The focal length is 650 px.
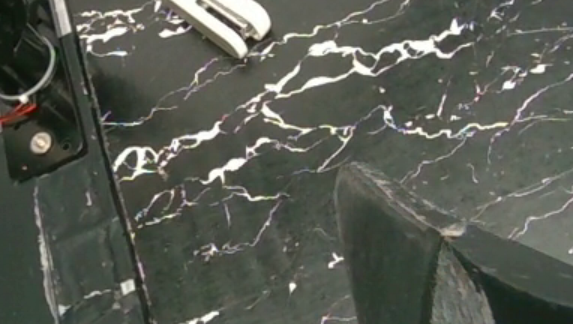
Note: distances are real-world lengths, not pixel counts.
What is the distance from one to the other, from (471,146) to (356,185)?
1.071 ft

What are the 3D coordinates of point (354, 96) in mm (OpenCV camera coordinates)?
(47, -48, 479)

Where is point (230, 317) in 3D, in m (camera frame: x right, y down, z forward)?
(-0.039, 0.101, 0.438)

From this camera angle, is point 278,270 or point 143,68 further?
point 143,68

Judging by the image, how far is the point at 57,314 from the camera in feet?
1.511

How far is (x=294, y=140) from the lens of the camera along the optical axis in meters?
0.475

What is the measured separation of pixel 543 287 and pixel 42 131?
49.5 cm

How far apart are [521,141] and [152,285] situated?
0.263m

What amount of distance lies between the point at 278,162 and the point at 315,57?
0.088 m

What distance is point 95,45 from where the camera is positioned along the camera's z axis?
0.547m

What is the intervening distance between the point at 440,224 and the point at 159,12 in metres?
0.479

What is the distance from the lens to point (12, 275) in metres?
0.480

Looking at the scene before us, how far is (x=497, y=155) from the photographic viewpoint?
44.4 cm

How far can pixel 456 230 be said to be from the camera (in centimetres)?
10.6

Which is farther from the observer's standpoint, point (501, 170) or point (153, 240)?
point (153, 240)

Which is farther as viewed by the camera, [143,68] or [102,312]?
[143,68]

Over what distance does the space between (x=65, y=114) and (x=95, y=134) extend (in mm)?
32

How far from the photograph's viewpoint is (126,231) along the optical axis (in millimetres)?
481

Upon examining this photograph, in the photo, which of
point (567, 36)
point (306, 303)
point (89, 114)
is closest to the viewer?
point (306, 303)

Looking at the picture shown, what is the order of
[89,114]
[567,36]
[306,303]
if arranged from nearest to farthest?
[306,303] < [567,36] < [89,114]

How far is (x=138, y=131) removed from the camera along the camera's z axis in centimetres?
50.5

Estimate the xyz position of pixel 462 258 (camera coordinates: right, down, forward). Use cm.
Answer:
(2.3, 1.3, 9.3)

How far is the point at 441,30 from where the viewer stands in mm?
484
